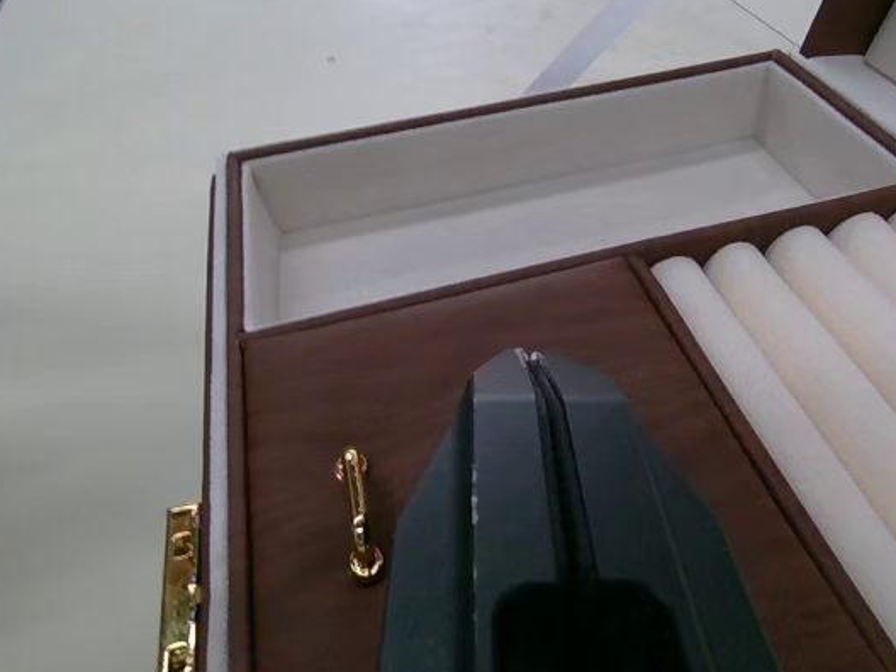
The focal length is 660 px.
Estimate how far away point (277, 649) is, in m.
0.092
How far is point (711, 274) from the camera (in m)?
0.141
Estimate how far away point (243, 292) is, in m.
0.140
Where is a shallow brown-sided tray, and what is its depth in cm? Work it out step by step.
Position in the image: (447, 223)
Edge pixels: (243, 247), (836, 114)
Size in the image = sqrt((836 - 243)^2 + (247 - 114)^2) = 608 px
True size ≈ 15.2 cm
Distance = focal length * true size / size in the image = 660 * 15.2 / 608 = 16.5 cm
